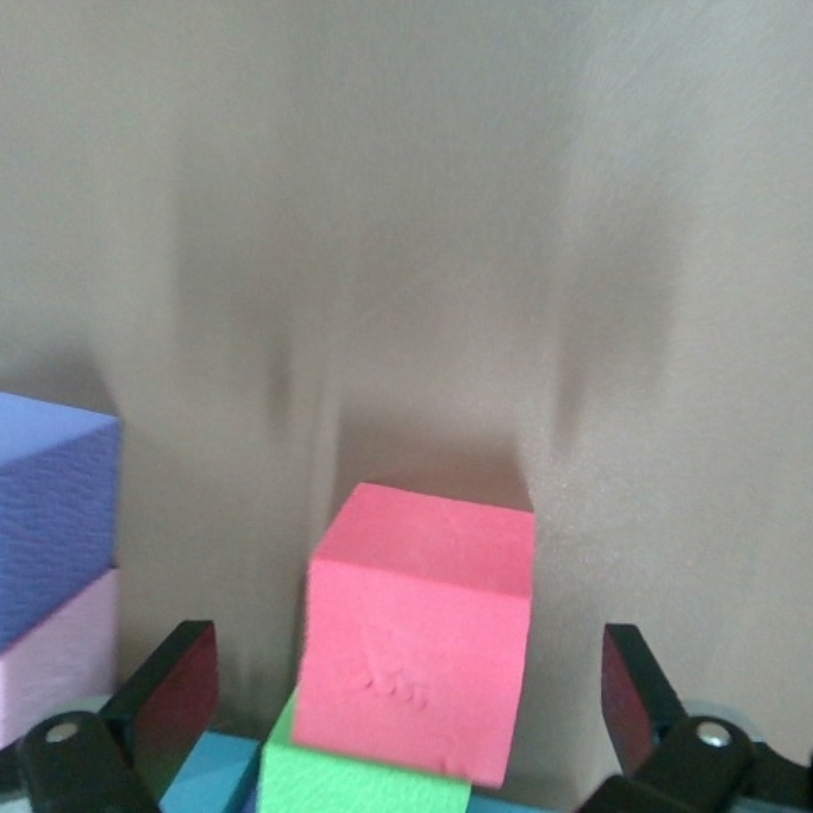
Q: If someone behind the camera can't find the blue block near (11,475), should I say check to the left or right of the red block near (420,580)?
[A] right [B] left
A: B
Q: Is it wrong to say the blue block near (11,475) isn't to the left of the green block near (304,779)?
[A] yes [B] no
A: A
Q: A horizontal line sweeps up the photo from the bottom edge. Which of the green block near (304,779) or the blue block near (11,475) does it touch first?
[A] the green block [B] the blue block
A: A
Q: A caption banner slides in from one edge of the photo. From which edge, bottom or top, must it come to cover the green block near (304,779) before the blue block near (11,475)?
[A] bottom [B] top
A: A
